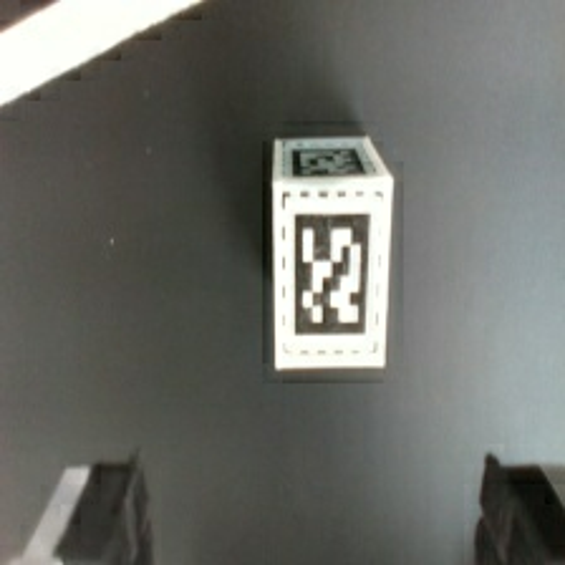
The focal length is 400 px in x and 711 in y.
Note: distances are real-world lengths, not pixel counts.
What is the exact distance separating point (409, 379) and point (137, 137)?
10.6 centimetres

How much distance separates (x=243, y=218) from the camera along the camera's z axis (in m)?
0.134

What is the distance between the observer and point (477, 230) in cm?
13.6

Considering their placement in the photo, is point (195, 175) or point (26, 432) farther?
point (26, 432)

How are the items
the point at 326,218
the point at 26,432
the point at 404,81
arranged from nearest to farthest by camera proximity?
the point at 326,218
the point at 404,81
the point at 26,432

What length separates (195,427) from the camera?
0.151 metres

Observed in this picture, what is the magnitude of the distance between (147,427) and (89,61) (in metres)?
0.075

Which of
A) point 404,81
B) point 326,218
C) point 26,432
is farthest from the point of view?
point 26,432

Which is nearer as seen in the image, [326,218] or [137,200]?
[326,218]

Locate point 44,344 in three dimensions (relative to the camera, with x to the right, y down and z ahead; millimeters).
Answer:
(-87, 13, 144)

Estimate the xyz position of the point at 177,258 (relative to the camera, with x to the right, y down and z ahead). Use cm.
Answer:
(-3.8, -0.4, 13.7)

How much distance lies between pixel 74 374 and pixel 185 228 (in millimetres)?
54

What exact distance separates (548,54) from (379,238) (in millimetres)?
69

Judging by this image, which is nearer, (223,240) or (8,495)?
(223,240)

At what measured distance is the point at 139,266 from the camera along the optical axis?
0.453ft

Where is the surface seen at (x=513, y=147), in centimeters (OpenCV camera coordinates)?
(7.4, -2.4, 13.0)

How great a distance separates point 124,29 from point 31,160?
4.1 centimetres

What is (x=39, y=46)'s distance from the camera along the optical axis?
0.404 ft

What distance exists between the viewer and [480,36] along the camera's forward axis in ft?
0.403

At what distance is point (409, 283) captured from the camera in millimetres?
140

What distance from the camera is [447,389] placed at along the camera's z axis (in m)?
0.148

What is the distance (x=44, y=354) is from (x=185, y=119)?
7.3 centimetres

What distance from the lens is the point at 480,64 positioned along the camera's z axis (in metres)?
0.125
